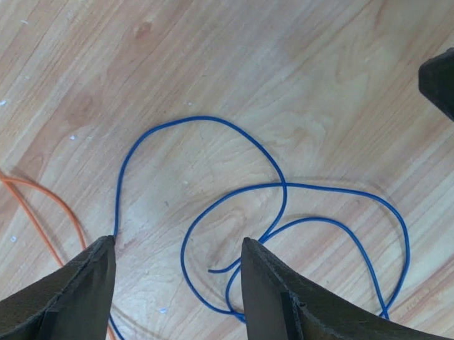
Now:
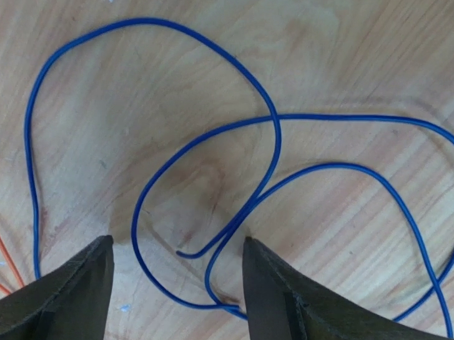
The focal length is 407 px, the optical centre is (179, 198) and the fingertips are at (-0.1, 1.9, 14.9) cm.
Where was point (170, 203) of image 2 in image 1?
[207, 234]
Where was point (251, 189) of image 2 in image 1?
[264, 229]
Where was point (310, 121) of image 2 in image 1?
[305, 189]
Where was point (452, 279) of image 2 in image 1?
[396, 308]
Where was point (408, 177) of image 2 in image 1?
[366, 232]
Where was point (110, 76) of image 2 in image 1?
[181, 148]
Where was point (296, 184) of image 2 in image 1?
[293, 229]
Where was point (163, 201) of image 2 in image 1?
[203, 232]
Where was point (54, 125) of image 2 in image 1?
[139, 174]
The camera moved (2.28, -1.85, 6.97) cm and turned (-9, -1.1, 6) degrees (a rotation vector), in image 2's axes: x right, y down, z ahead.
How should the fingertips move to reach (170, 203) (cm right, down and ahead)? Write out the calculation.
Same point in image 1: (207, 234)
Lens distortion: small
Without the rotation = (207, 234) rotated by (9, 1.1, -6) degrees = (215, 167)
Disparity in x = 215 - 170 = 45 px
Pixels from centre = 215 - 179 = 36 px
Depth = (focal length * move right - pixels from centre * move ahead) / disparity = (407 * 2.28 - 36 * 6.97) / 45 = (927.96 - 250.92) / 45 = 677.04 / 45 = 15.0 cm
Right of the camera = (x - centre x) * depth / focal length = (170 - 179) * 15.0 / 407 = -0.3 cm
Down from the camera = (y - centre y) * depth / focal length = (203 - 198) * 15.0 / 407 = 0.2 cm
Offset = (right, down, depth) - fingertips = (-0.3, 0.2, 15.0) - (-0.1, 1.9, 14.9) = (-0.2, -1.7, 0.1) cm
Would the fingertips close on that exact spot? maybe
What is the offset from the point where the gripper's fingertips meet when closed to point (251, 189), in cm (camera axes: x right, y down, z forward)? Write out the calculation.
Same point in image 1: (264, 229)
Lens distortion: small
Without the rotation = (264, 229) rotated by (9, 1.1, -6) degrees = (272, 156)
Disparity in y = 156 - 189 = -33 px
Pixels from centre = 156 - 198 = -42 px
Depth = (focal length * move down - pixels from centre * move ahead) / disparity = (407 * (-1.85) - (-42) * 6.97) / (-33) = (-752.95 - (-292.74)) / (-33) = -460.21 / (-33) = 13.9 cm
Right of the camera = (x - centre x) * depth / focal length = (251 - 179) * 13.9 / 407 = 2.5 cm
Down from the camera = (y - centre y) * depth / focal length = (189 - 198) * 13.9 / 407 = -0.3 cm
Offset = (right, down, depth) - fingertips = (2.5, -0.3, 13.9) - (-0.1, 1.9, 14.9) = (2.6, -2.2, -1.0) cm
Would the fingertips close on that exact spot? no
